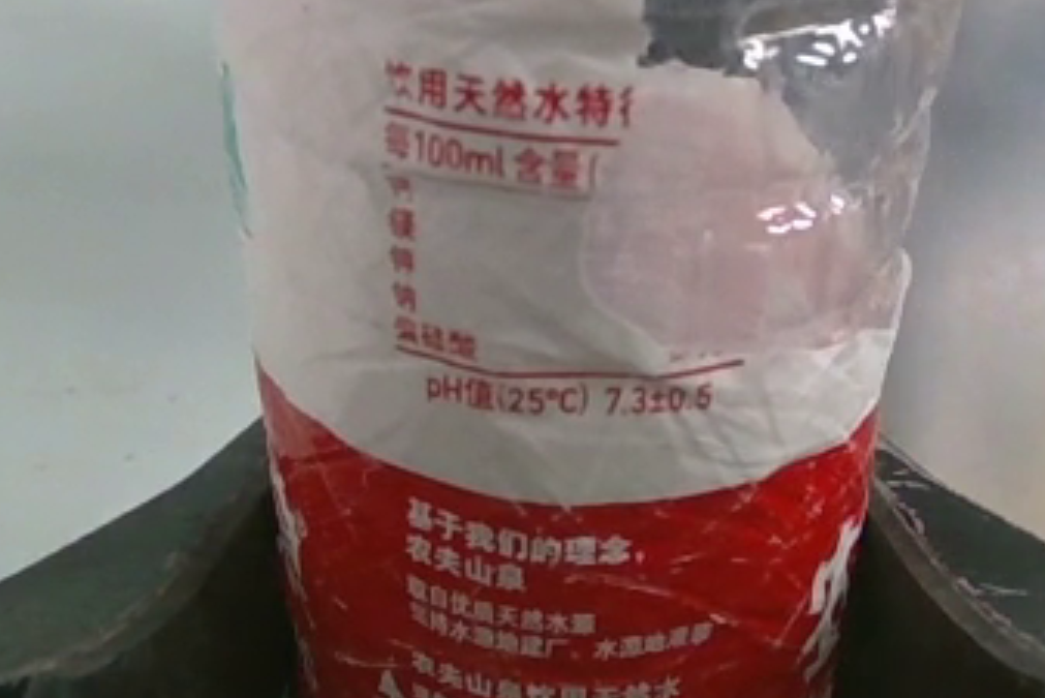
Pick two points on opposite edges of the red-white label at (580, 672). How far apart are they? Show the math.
Physical span ≈ 4.5 cm
Opposite edges: (301, 652), (830, 690)
Apparent span = √((830 − 301)² + (690 − 652)²) = 530 px
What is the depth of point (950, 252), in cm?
54.9
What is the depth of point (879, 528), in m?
0.10
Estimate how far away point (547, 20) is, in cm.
6.7
